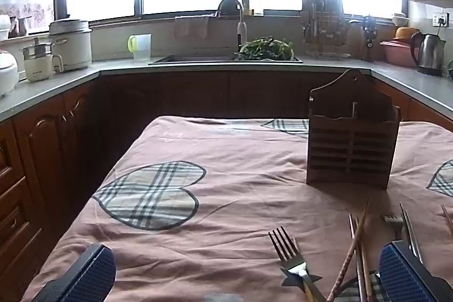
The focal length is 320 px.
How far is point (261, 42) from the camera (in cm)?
176.3
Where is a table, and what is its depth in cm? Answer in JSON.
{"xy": [167, 279], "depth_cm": 31.6}
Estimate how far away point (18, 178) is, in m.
0.956
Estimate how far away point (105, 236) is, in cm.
37.7
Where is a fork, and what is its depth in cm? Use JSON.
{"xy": [293, 263], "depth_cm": 33.9}
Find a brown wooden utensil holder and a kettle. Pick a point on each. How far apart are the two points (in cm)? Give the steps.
Brown wooden utensil holder: pixel (352, 136), depth: about 48.2 cm
Kettle: pixel (429, 53), depth: about 146.1 cm
Difference across the image: about 97.0 cm
Depth difference = 146.1 - 48.2 = 97.9 cm
Distance = sqrt(difference across the image^2 + depth difference^2) = sqrt(97.0^2 + 97.9^2) = 137.8 cm
